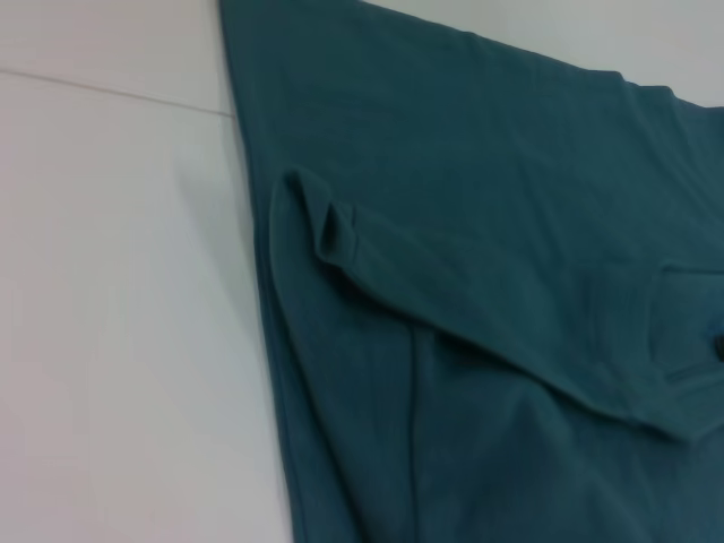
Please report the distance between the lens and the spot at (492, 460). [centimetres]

Around 26.8 centimetres.

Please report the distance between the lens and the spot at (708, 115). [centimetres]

Around 57.4 centimetres.

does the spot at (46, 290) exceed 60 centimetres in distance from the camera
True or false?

False.

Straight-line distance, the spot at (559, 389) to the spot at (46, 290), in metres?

Around 0.213 metres.

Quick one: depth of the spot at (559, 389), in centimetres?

Around 30.7 centimetres.

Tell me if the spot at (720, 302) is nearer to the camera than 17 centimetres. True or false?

False.

